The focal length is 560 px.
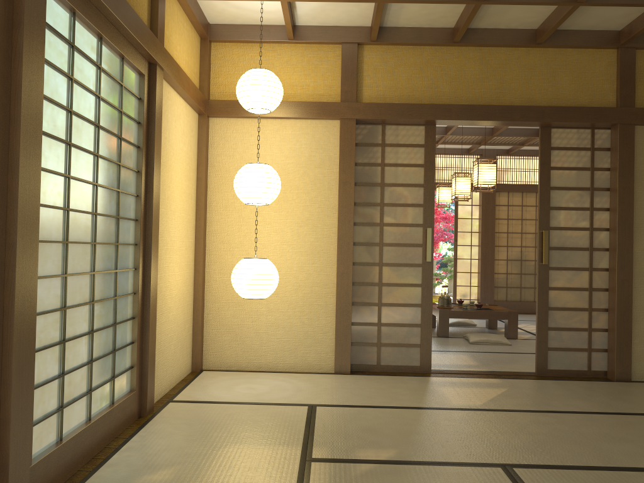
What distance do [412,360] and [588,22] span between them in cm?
325

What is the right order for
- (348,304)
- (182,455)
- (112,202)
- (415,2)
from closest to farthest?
1. (182,455)
2. (112,202)
3. (415,2)
4. (348,304)

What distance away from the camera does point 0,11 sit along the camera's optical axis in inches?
76.8

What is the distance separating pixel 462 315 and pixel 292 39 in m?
4.04

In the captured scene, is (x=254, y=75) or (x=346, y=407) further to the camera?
(x=254, y=75)

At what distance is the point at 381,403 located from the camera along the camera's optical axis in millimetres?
3904

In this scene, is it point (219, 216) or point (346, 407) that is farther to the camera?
point (219, 216)

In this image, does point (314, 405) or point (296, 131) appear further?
point (296, 131)

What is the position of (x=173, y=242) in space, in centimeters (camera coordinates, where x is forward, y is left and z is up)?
(419, 111, -1)

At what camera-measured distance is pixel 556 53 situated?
4.91 m

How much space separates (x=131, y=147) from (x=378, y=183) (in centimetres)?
238

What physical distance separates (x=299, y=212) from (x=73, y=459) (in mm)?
2826

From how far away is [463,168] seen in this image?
404 inches

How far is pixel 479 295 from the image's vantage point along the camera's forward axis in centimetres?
1015

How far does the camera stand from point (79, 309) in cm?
269

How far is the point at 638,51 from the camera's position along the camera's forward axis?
16.1ft

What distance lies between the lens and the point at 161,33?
3633mm

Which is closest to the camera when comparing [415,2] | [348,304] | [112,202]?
[112,202]

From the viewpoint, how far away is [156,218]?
142 inches

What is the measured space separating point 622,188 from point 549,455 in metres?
2.83

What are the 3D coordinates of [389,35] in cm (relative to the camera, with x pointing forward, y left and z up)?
(487, -59, 180)

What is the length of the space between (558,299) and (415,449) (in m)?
2.65

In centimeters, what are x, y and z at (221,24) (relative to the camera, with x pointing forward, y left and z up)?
(490, 88, 191)
